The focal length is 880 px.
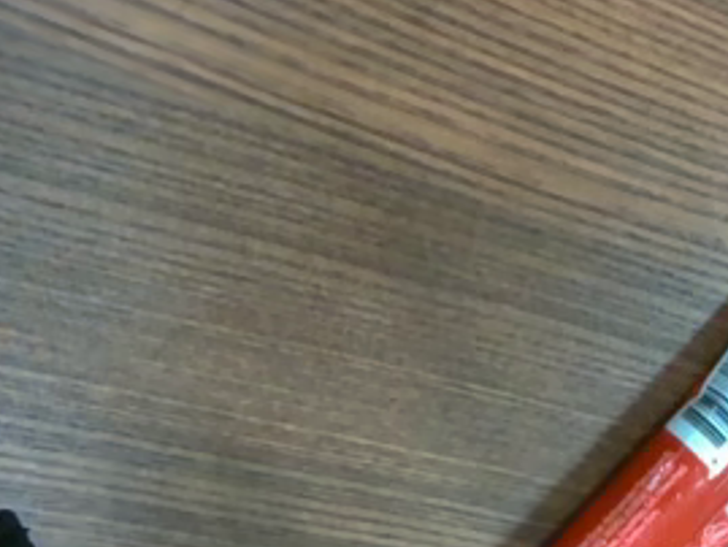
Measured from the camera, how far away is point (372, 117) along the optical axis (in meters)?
0.158

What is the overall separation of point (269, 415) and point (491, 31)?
0.267 feet

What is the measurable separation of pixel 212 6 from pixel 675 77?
0.087 meters

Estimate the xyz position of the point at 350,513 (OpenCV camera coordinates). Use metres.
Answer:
(-0.002, 0.046, 0.170)

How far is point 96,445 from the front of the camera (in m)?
0.162

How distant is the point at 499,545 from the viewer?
176mm

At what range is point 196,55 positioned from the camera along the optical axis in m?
0.153

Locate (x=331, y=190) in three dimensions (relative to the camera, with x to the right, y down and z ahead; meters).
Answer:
(-0.005, -0.015, 0.160)

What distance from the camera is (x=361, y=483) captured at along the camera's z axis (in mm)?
170

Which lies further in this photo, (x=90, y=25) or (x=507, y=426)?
(x=507, y=426)

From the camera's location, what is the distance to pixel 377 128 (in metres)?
0.159

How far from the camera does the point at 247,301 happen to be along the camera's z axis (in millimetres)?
161

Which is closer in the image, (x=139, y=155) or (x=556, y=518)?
(x=139, y=155)

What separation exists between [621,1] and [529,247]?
0.050 m

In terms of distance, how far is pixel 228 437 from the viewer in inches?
6.48

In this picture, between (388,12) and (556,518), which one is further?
(556,518)

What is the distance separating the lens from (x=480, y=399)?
17.0 cm

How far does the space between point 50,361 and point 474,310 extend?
0.075 meters

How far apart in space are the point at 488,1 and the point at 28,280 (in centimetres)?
9.3

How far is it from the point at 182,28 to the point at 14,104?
0.030m

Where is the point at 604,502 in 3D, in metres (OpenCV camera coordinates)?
(0.048, 0.045, 0.171)
